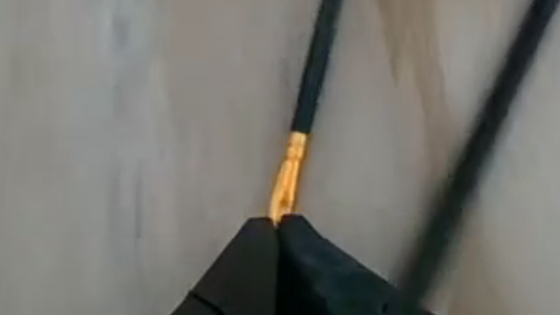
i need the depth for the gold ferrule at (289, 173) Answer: 114 millimetres
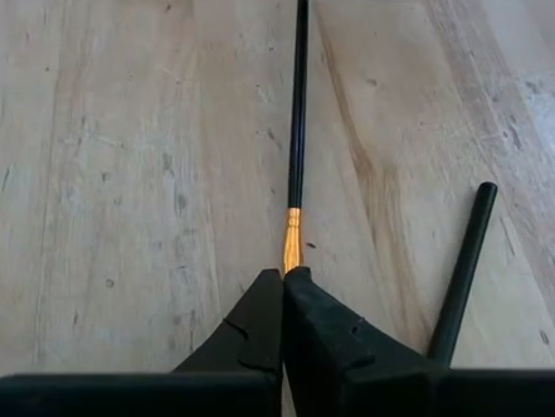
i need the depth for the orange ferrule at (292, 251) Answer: 133 millimetres
